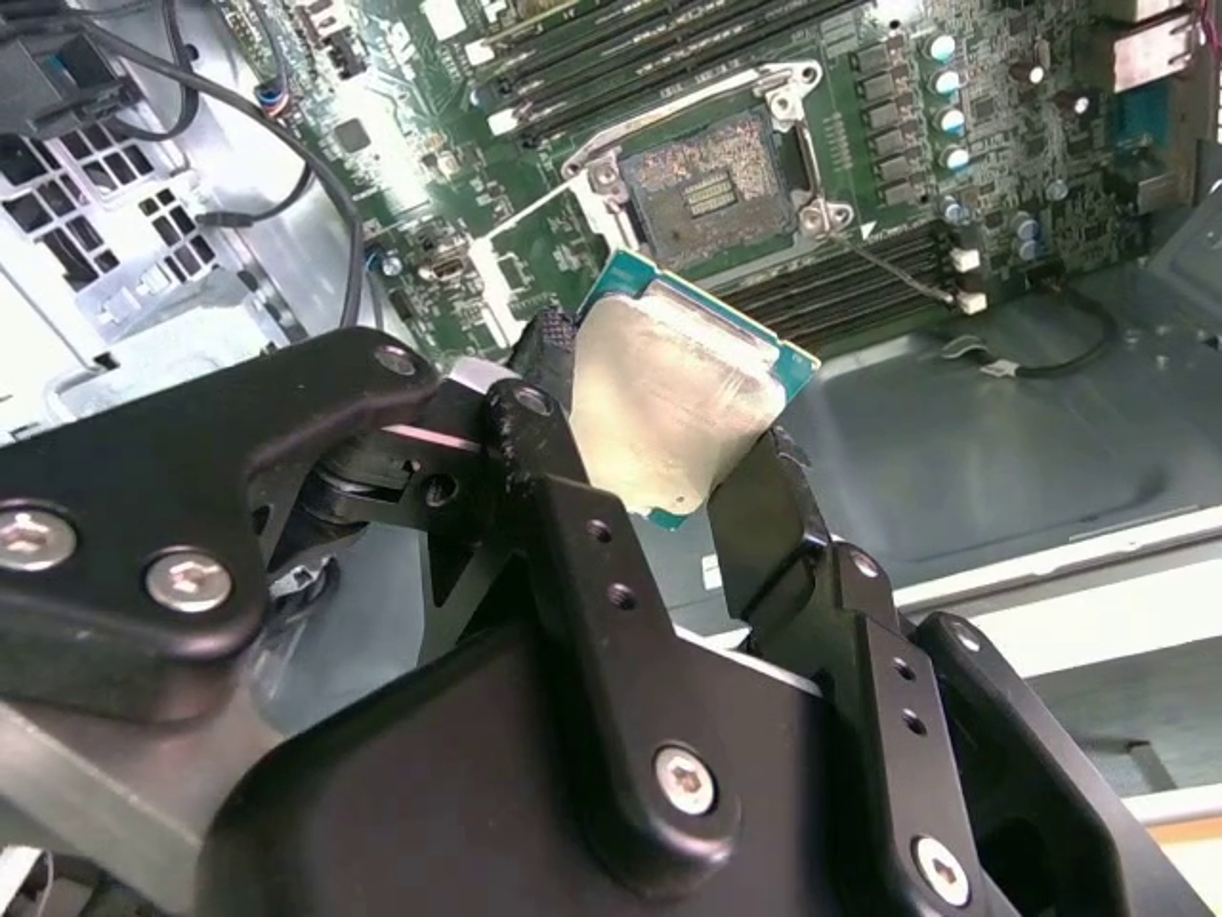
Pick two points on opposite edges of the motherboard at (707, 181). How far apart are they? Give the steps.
Actual size ≈ 30.6 cm
Opposite edges: (346, 181), (1156, 181)
Size in pixels = 1156 - 346 = 810 px
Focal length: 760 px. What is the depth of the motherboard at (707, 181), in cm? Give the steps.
Distance from the camera = focal length × actual size / size in pixels = 760 × 30.6 / 810 = 28.7 cm
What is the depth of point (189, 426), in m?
0.076
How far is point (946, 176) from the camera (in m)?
0.294
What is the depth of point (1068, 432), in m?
0.260
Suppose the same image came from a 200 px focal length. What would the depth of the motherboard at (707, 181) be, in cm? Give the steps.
Distance from the camera = focal length × actual size / size in pixels = 200 × 30.6 / 810 = 7.6 cm
